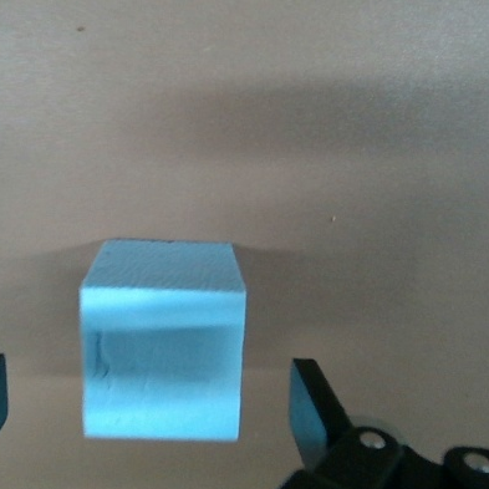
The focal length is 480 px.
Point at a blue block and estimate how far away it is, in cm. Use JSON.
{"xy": [163, 301], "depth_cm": 15.8}
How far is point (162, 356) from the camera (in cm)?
16.3
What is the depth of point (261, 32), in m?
0.207
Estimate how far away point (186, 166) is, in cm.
21.8
